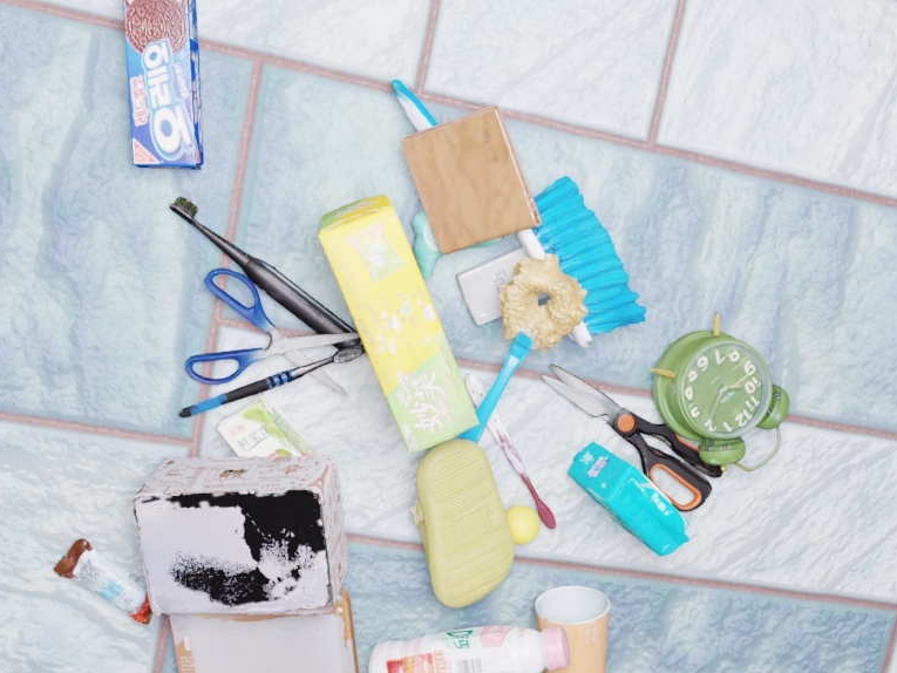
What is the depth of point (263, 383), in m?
1.005
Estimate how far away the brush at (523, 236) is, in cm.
101.2
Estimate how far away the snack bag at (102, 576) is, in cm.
103.2
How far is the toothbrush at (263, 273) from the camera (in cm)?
100.8
